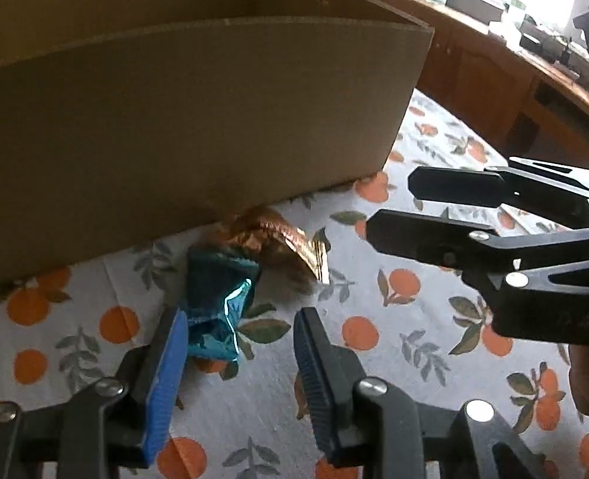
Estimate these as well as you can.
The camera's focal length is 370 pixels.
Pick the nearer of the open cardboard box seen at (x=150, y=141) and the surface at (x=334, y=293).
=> That's the open cardboard box seen at (x=150, y=141).
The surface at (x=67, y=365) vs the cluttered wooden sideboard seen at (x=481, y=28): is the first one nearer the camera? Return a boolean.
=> True
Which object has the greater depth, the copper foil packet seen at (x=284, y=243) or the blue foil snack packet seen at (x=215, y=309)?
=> The copper foil packet lies farther out.
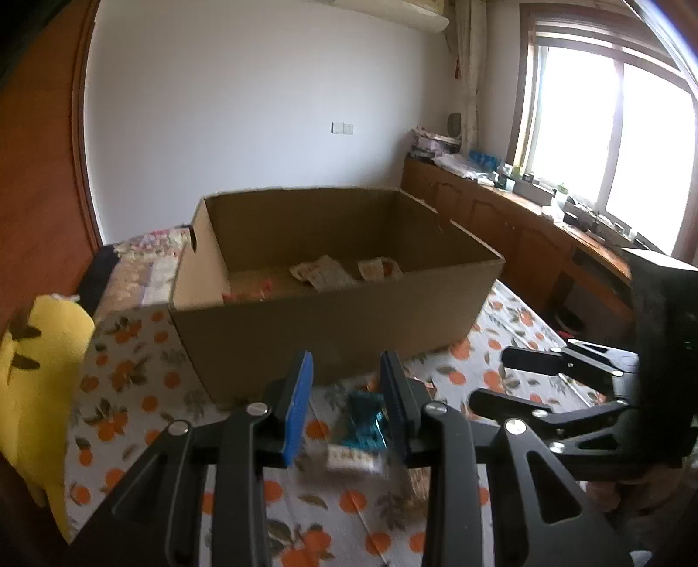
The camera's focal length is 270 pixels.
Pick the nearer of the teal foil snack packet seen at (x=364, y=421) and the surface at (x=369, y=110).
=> That's the teal foil snack packet seen at (x=364, y=421).
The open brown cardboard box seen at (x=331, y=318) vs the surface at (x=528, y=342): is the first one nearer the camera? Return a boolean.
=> True
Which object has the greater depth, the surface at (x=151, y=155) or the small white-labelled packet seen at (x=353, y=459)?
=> The surface at (x=151, y=155) lies farther out.
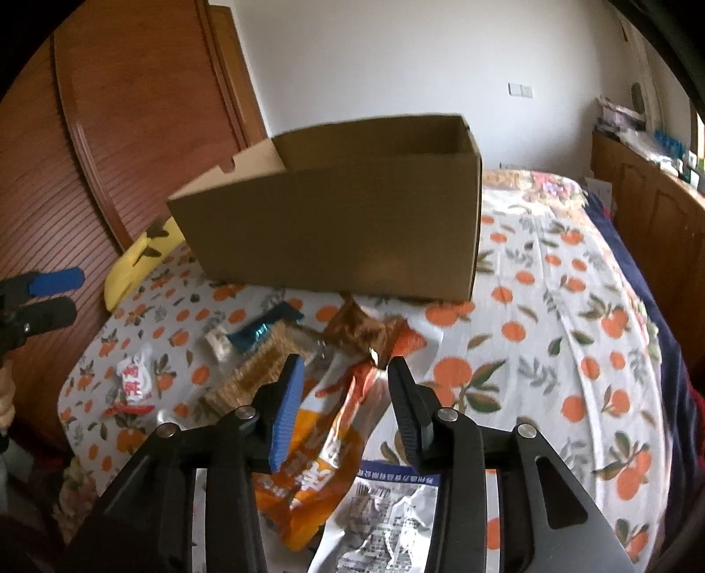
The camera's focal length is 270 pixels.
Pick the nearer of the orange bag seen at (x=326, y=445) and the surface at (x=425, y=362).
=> That's the orange bag seen at (x=326, y=445).
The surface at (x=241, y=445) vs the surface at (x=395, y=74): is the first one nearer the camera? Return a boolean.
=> True
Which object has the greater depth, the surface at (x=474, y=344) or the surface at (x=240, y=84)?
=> The surface at (x=240, y=84) lies farther out.
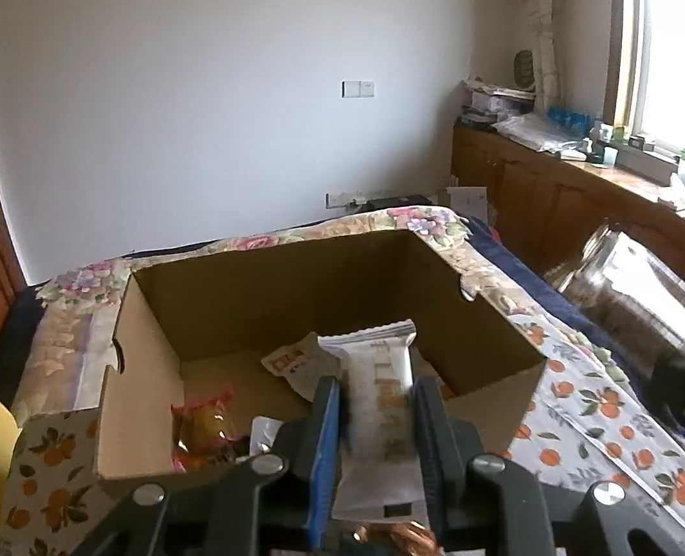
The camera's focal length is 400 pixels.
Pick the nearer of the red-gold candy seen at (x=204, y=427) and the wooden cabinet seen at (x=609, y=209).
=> That's the red-gold candy.
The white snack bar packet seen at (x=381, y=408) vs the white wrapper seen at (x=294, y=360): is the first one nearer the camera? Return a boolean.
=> True
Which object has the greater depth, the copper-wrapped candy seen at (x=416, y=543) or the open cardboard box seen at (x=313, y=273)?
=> The open cardboard box lies farther out.
